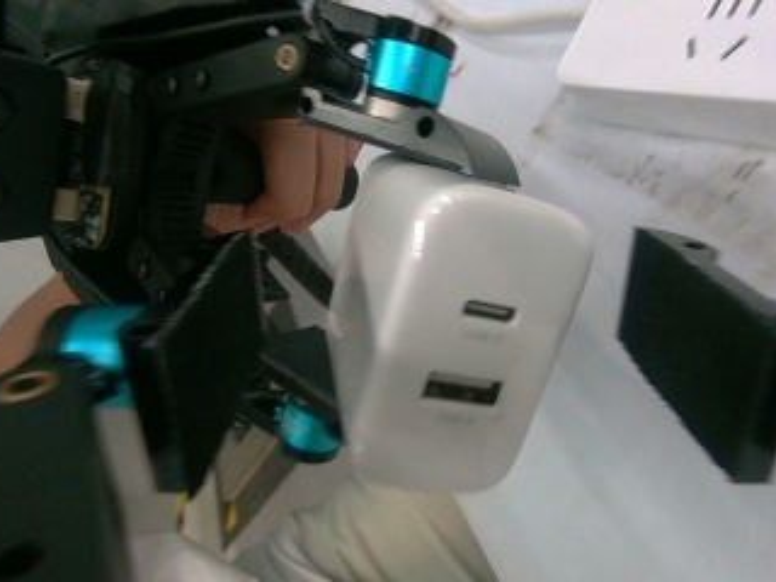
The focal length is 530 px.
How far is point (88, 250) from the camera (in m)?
0.149
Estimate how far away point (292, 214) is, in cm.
19.1
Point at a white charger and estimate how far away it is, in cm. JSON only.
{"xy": [461, 272], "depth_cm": 7.4}
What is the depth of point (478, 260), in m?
0.073
